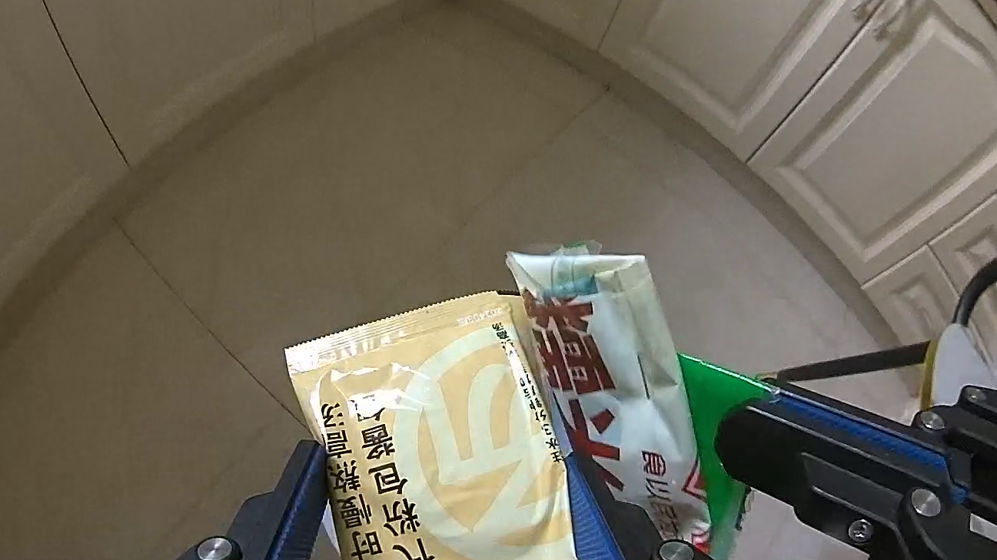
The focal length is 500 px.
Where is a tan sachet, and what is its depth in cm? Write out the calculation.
Position in the image: (443, 489)
Endpoints: (334, 522), (562, 460)
Size in pixels = √((562 - 334)² + (522 - 460)²) = 236 px
True size ≈ 5.8 cm
Distance = focal length × true size / size in pixels = 500 × 5.8 / 236 = 12.3 cm
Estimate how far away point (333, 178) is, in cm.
84.5
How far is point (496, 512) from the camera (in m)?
0.113
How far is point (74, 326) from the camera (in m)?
0.680
